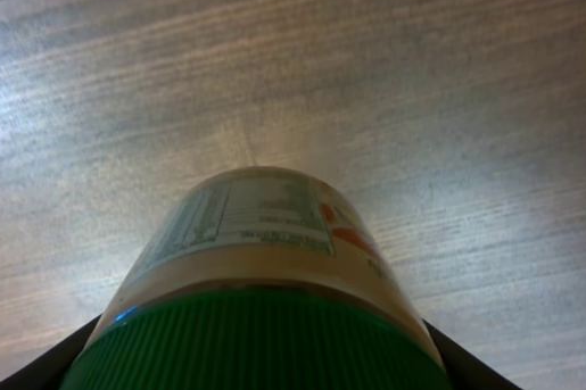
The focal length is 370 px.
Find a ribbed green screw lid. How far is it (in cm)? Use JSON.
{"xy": [247, 341], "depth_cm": 5.1}
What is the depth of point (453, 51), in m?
0.155
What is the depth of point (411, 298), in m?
0.215
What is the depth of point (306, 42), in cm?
15.1
